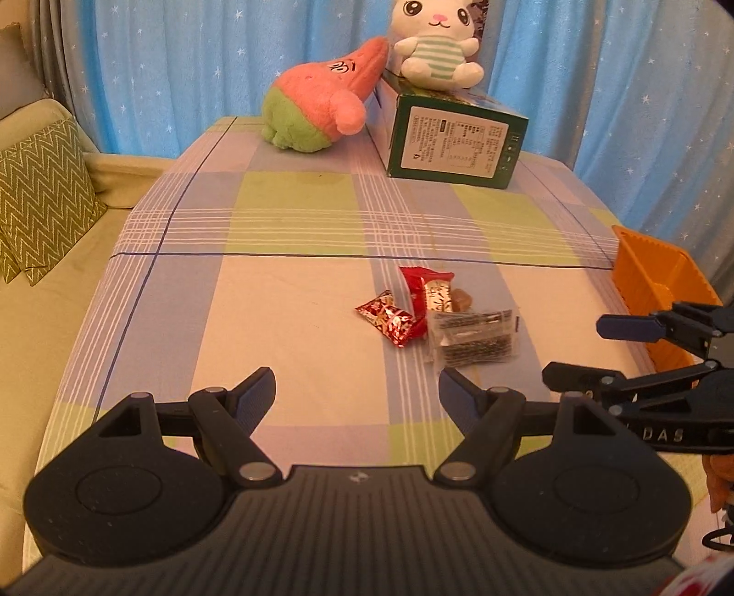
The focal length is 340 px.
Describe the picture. Black robot grippers face a table with a checked cloth, holding small packets, two plush toys, a green box and an orange bin, with blue curtains behind.
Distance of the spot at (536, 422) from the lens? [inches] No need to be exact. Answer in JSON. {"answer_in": 3}
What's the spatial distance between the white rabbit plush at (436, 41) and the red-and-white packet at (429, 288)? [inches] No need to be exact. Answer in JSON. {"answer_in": 14}
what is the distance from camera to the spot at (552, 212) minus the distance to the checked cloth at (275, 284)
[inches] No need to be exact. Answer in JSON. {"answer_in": 7}
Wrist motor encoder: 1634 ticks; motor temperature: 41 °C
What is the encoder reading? 1634 ticks
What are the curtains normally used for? Covering a window or blocking light.
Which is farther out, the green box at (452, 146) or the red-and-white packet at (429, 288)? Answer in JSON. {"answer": "green box"}
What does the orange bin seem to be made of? It seems to be made of plastic.
